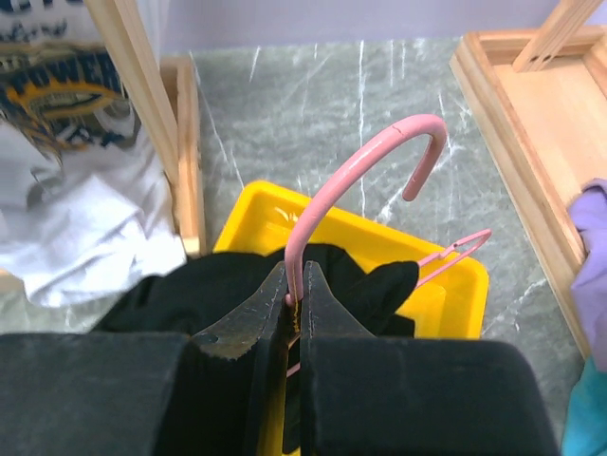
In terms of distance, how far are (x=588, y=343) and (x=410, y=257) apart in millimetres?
208

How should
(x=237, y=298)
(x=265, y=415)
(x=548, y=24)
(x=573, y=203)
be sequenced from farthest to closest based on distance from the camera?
(x=548, y=24)
(x=573, y=203)
(x=237, y=298)
(x=265, y=415)

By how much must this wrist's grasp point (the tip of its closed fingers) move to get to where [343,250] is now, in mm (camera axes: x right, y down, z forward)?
(40, 7, 242)

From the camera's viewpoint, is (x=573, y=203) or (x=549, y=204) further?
(x=573, y=203)

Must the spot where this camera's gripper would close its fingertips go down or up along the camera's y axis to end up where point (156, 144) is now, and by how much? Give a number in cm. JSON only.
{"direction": "up", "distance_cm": 9.2}

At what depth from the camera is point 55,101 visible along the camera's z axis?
0.355 meters

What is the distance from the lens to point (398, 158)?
464 mm

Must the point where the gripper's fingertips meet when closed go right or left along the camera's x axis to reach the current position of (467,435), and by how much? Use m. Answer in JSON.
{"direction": "right", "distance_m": 0.018}

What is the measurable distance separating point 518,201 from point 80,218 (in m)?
0.465

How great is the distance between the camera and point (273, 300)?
0.330ft

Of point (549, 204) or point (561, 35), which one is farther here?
point (561, 35)

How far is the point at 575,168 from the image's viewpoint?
0.483 meters

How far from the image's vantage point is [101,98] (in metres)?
0.374

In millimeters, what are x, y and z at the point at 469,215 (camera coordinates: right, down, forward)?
(190, -13, 444)

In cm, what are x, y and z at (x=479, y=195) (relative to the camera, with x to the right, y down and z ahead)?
(20.8, -3.8, 45.6)

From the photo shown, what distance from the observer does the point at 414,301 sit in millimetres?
392

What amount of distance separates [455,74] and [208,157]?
0.366 meters

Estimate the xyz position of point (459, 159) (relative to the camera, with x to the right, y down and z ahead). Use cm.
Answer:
(19.0, -8.5, 47.4)

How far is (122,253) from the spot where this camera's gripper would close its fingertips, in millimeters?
233

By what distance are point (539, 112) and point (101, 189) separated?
1.808 feet

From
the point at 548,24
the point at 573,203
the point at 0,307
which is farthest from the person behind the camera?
the point at 548,24

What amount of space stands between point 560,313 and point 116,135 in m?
0.514

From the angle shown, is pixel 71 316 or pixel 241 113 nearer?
pixel 71 316

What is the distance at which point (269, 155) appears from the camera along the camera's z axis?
443 millimetres

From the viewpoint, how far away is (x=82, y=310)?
1.161 feet

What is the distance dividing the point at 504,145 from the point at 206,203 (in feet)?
1.198

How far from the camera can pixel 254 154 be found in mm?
442
